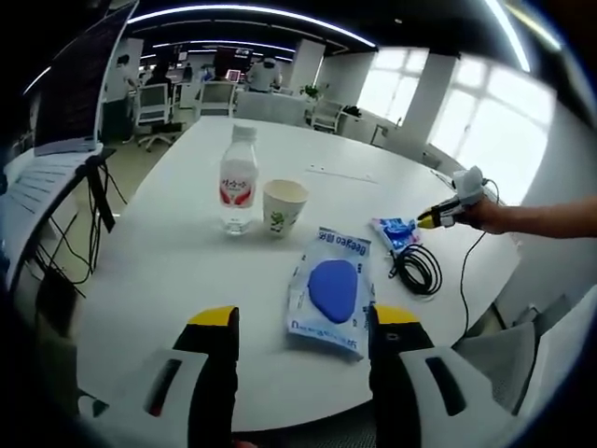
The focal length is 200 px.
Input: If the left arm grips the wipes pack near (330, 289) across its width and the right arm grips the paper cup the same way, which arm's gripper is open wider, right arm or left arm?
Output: left arm
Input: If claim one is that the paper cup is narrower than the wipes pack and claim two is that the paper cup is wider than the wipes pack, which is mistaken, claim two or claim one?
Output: claim two
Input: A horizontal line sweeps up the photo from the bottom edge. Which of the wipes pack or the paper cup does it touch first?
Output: the wipes pack
